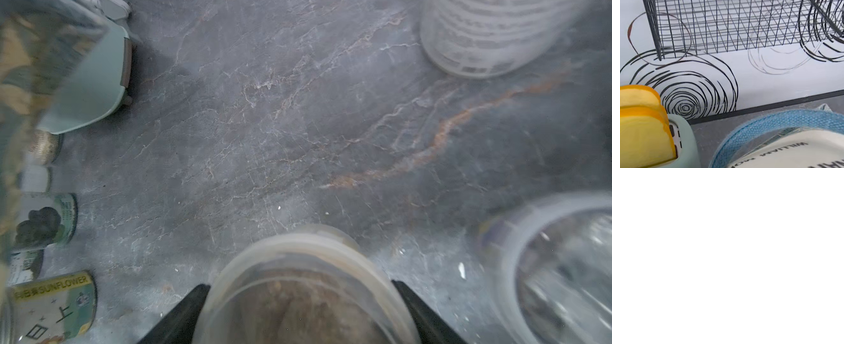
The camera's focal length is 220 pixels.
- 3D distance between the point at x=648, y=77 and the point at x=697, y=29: 156 millimeters
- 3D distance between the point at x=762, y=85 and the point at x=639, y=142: 392 millimeters
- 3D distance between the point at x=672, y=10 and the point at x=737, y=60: 185 millimeters
